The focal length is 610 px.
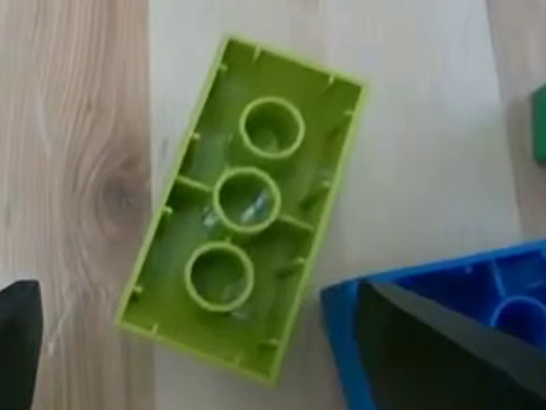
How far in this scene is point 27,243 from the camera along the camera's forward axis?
0.128 metres

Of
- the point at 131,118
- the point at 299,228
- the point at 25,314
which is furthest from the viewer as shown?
the point at 131,118

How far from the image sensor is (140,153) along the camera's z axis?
0.139m

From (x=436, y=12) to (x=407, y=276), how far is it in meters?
0.077

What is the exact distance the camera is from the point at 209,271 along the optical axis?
0.117m

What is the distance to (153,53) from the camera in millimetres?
146

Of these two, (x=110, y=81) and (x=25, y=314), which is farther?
(x=110, y=81)

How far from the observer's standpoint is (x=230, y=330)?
0.379 ft

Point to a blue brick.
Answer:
(522, 328)

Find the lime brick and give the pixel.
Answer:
(243, 209)

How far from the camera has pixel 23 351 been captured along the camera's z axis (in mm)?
87

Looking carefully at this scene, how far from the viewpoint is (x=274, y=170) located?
0.125 meters

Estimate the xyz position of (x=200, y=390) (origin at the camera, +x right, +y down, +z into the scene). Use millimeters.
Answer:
(-16, 40, 130)

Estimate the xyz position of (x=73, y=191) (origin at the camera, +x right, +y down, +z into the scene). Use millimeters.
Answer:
(-46, -3, 133)

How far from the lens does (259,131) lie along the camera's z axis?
13.0 centimetres

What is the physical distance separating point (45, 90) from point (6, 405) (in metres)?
0.082

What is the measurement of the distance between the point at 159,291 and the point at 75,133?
0.155 ft

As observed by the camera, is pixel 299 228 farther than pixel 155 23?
No

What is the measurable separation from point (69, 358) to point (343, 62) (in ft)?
0.318
